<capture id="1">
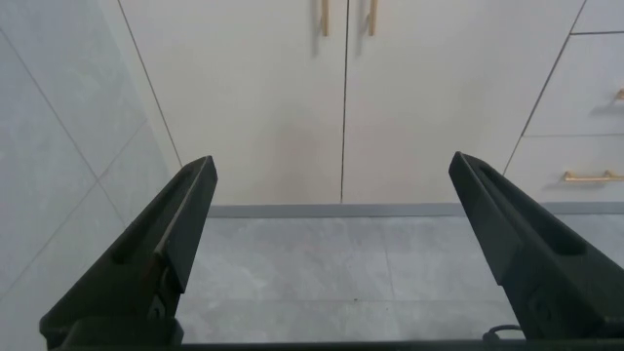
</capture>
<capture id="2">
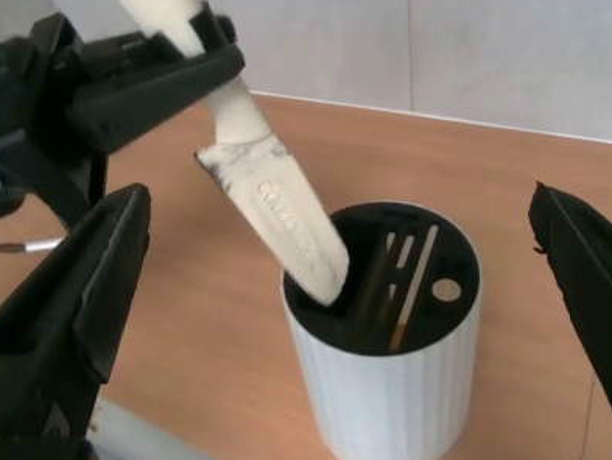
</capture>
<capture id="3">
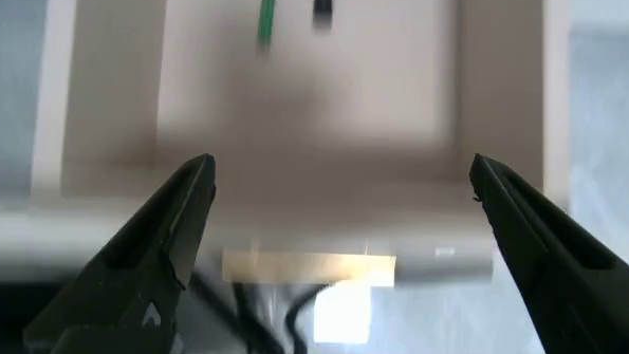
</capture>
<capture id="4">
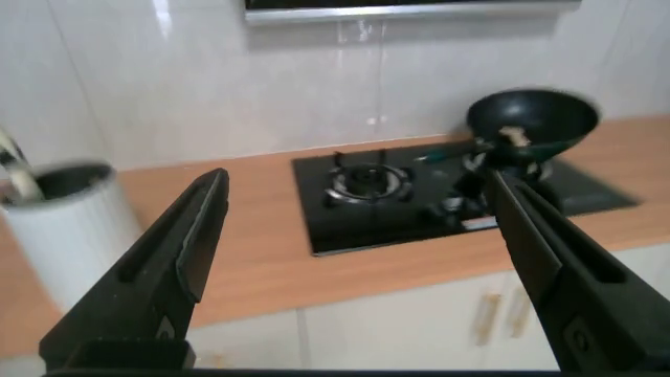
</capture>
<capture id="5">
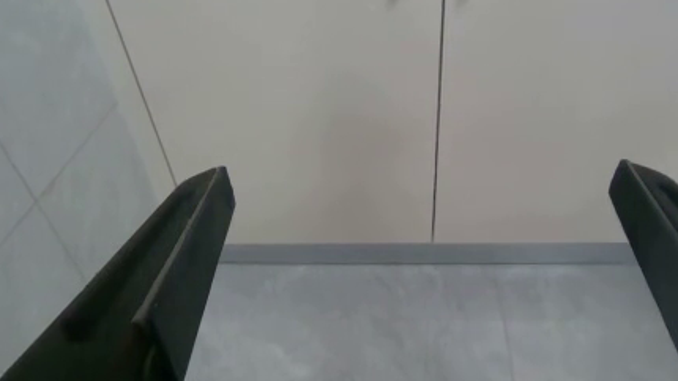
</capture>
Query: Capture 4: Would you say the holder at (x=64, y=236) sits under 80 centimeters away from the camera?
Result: Yes
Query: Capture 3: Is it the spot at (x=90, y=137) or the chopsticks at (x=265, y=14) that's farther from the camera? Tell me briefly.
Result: The chopsticks at (x=265, y=14) is more distant.
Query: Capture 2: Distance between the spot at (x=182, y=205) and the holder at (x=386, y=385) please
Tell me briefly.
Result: My estimate is 55.5 centimeters.
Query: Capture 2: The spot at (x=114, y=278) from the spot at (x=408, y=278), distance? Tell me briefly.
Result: About 29.0 centimeters apart.
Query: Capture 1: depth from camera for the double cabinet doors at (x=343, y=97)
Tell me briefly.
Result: Maybe 67.8 centimeters.
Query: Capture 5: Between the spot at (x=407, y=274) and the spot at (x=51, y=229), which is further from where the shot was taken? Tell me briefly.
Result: The farther one is the spot at (x=407, y=274).
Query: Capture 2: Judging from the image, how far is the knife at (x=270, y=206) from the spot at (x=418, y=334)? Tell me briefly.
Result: Just about 13.7 centimeters.
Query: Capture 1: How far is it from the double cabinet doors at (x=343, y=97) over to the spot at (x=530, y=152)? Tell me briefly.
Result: Approximately 48.1 centimeters.
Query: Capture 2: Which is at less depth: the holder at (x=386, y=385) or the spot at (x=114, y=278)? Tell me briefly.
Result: The spot at (x=114, y=278) is nearer.
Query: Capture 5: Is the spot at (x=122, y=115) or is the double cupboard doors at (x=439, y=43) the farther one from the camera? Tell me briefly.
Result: The spot at (x=122, y=115) is further away.
